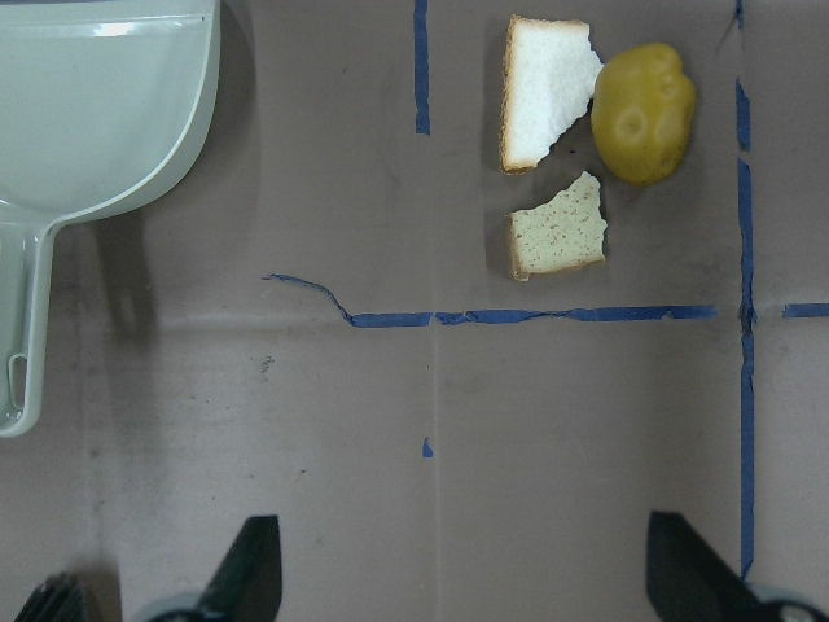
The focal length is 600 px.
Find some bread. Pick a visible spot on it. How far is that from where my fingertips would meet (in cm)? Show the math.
Where the fingertips would meet: at (461, 528), depth ≈ 16.0 cm
Bread: at (551, 61), depth ≈ 42.1 cm
Ahead = object depth − fingertip depth = 42.1 − 16.0 = 26.1 cm
Right of the fingertips ≈ 8.2 cm
Down from the fingertips ≈ -23.2 cm
Straight-line distance = √(ahead² + right² + down²) = √(26.1² + 8.2² + (-23.2)²) = 35.9 cm
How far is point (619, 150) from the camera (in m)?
0.400
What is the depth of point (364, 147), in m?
0.437
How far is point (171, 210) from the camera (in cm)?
43.5
